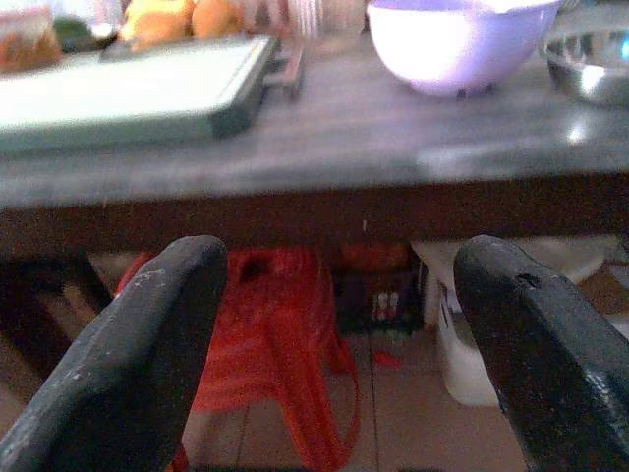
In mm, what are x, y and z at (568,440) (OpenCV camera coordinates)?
(38, 31, 63)

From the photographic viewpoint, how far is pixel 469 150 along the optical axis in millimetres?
240

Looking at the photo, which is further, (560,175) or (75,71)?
(75,71)

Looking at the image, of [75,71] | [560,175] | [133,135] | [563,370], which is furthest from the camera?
[75,71]

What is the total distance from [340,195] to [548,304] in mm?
189

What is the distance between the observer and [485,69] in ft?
0.919

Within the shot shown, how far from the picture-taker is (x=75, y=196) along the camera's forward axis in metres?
0.261

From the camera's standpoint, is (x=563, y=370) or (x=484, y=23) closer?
(x=563, y=370)

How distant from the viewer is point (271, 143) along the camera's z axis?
0.277 meters

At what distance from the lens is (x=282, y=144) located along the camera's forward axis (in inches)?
10.76

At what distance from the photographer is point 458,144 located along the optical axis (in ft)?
0.815

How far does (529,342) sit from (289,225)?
21.2 centimetres

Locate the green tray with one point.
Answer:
[127,99]

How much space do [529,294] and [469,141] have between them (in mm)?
199

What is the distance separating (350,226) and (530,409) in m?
0.205

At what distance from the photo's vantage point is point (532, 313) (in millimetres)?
70

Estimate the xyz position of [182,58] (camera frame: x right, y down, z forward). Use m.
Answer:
(-0.146, -0.190, 0.426)

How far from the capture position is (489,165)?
23.7 centimetres
